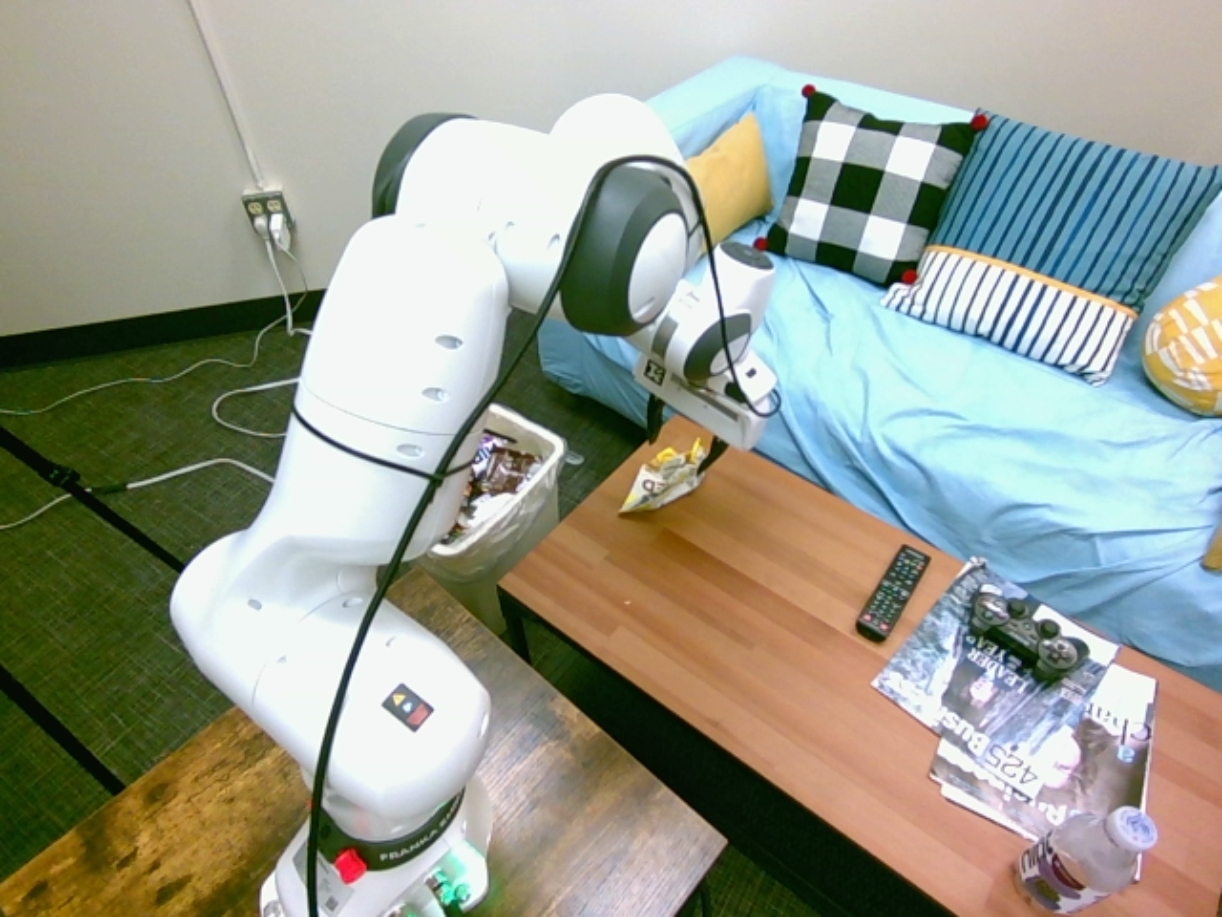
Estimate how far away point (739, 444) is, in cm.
98.5
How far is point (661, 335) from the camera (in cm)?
82.4
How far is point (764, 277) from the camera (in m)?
0.845
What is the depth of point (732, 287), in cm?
82.8
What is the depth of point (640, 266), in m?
0.432
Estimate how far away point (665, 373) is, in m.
1.015
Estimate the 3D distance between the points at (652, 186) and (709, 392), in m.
0.561
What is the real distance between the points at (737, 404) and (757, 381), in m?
0.037
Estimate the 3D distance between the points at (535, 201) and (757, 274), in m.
0.458
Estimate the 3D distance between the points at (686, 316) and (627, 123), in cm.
31.7
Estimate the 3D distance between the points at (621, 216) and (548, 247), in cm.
4.6
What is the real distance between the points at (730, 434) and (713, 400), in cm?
5.1
